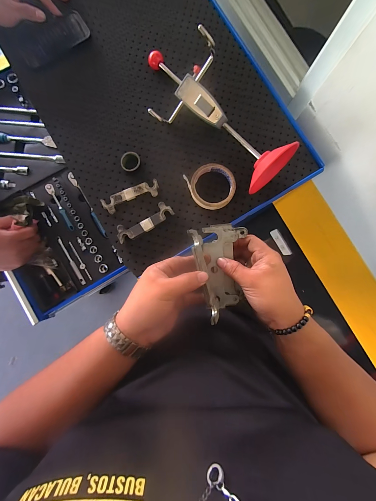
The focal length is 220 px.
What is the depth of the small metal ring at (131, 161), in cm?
46.3
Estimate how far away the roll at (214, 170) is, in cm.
46.1
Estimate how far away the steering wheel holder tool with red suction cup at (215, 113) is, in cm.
43.6
